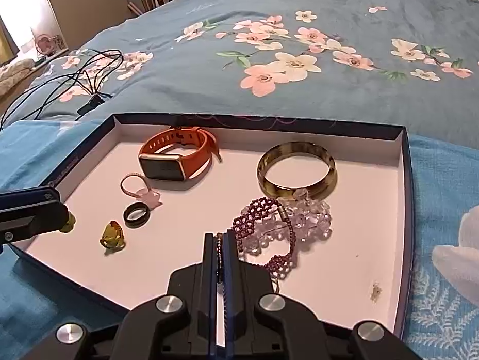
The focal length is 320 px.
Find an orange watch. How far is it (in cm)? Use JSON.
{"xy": [158, 167], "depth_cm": 26.8}
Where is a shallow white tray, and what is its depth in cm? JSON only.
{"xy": [353, 276], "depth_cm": 16.9}
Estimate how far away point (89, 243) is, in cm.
24.0
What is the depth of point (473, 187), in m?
0.18
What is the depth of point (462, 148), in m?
0.21
